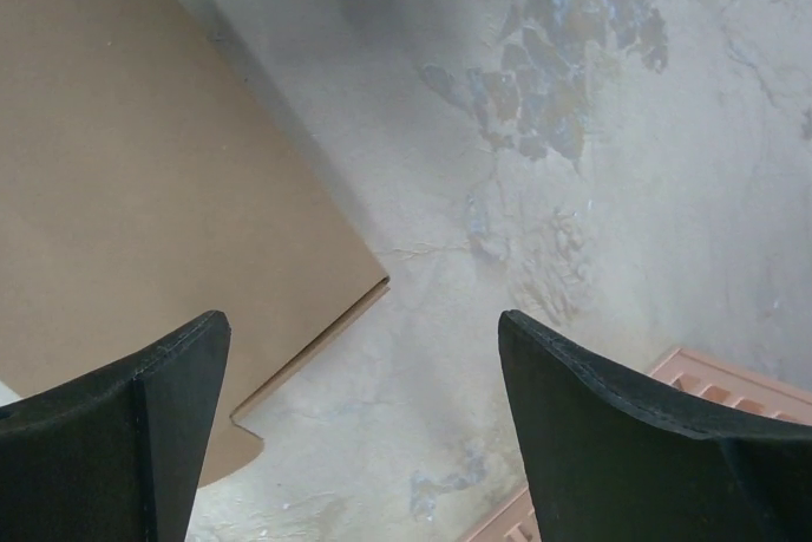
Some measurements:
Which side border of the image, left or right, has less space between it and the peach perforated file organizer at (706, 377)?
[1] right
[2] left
1
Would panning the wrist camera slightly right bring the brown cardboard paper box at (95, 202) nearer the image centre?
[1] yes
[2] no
2
